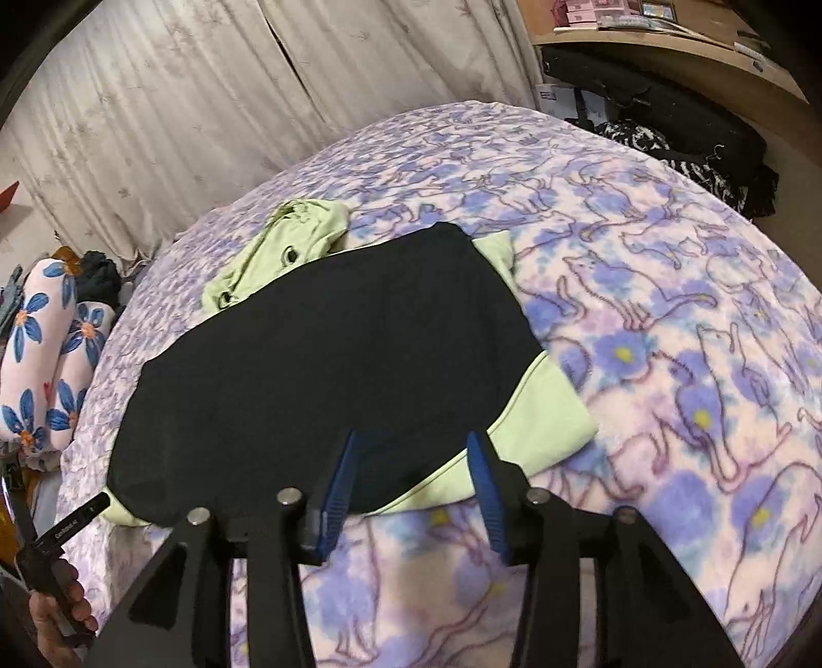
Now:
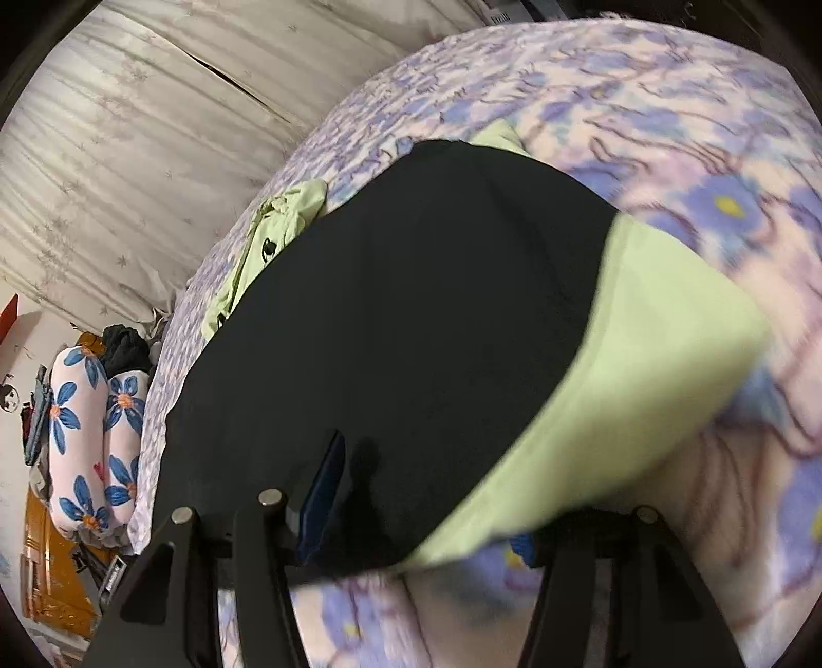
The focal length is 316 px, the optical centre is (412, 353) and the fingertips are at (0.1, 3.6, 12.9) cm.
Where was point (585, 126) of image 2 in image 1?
[562, 264]
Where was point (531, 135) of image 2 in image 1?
[523, 253]
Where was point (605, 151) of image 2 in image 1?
[565, 290]
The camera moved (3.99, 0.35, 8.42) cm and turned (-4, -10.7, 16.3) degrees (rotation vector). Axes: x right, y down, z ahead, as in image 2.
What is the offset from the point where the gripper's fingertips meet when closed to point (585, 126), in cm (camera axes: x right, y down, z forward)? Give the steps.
Same point in image 1: (562, 264)
Lens distortion: too large to triangulate
Estimated depth ≈ 13.7 cm
Right of the camera ≈ 11.0 cm
Down from the camera ≈ -14.3 cm
From the fingertips = (right, down, depth) - fingertips = (11.0, -14.3, 13.7) - (0.1, 3.6, 12.9) = (10.9, -17.9, 0.8) cm
Would the fingertips close on that exact spot? no
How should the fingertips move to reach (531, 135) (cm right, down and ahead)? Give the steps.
Same point in image 1: (523, 253)
Lens distortion: too large to triangulate
Estimated depth ≈ 17.1 cm
Right of the camera ≈ 8.4 cm
Down from the camera ≈ -15.4 cm
From the fingertips = (right, down, depth) - fingertips = (8.4, -15.4, 17.1) - (0.1, 3.6, 12.9) = (8.3, -19.0, 4.2) cm
Would the fingertips close on that exact spot? no
